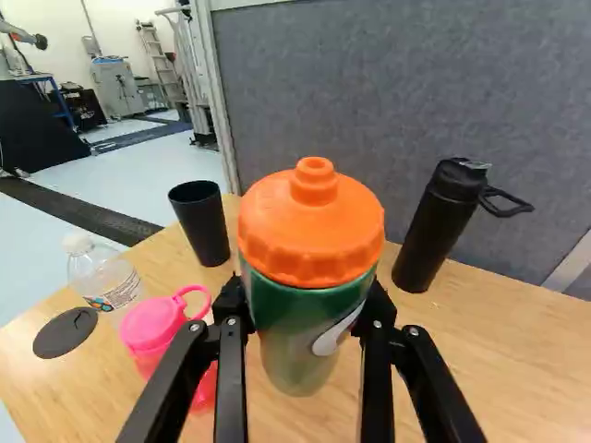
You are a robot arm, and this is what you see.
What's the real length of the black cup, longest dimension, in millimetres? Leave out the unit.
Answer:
180
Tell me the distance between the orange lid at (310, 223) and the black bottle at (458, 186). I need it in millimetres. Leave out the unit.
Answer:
308
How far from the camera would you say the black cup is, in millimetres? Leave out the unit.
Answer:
375
